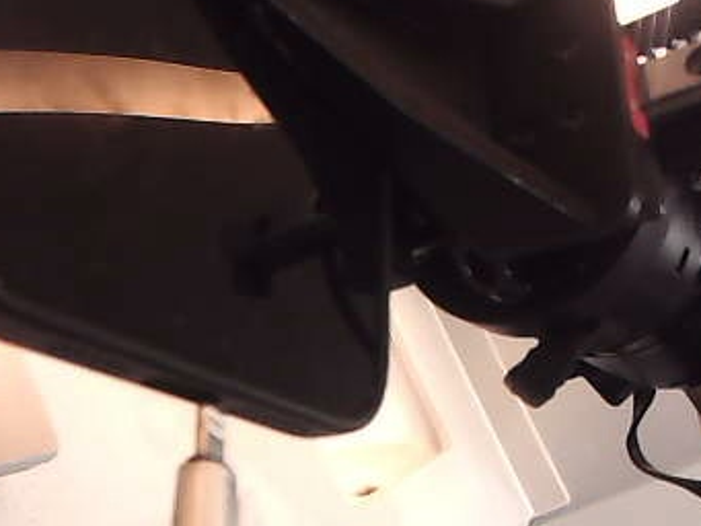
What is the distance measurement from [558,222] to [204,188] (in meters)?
0.07

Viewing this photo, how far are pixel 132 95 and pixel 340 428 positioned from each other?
0.06m

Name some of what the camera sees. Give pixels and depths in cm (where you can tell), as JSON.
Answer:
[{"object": "charging port", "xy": [212, 411]}, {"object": "phone", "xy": [151, 111], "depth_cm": 12.6}]

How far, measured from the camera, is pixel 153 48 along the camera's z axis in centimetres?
12.8

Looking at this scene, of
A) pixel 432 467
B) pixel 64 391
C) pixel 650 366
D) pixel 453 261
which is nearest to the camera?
pixel 453 261

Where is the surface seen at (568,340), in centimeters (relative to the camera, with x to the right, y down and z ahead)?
(5.0, 1.8, 22.0)

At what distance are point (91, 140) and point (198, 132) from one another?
0.071ft

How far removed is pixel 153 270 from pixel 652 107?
0.11 meters

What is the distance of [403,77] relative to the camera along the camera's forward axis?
0.532 ft

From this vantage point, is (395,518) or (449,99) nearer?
(449,99)

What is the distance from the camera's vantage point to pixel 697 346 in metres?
0.27

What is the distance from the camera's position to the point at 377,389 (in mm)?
150

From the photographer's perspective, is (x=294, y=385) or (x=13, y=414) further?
(x=13, y=414)

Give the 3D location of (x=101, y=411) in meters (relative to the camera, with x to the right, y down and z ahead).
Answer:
(-0.100, 0.060, 0.366)

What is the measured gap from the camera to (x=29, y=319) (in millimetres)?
100

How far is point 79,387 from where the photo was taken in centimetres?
36.0

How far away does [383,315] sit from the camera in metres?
0.16

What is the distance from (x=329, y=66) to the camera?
0.15 meters
